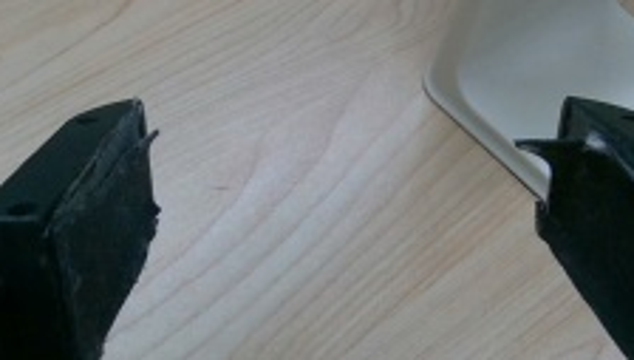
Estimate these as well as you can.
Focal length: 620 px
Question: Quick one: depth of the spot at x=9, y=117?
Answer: I'd say 23.7 centimeters.

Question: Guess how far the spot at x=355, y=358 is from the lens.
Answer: I'd estimate 20.0 centimeters.

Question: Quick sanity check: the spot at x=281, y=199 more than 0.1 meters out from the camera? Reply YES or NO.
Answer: YES

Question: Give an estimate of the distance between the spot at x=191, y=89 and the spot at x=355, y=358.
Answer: Roughly 12.5 centimeters in a straight line.

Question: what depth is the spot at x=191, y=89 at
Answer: About 25.1 centimeters.

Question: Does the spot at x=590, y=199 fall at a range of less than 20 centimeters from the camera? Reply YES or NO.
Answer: YES

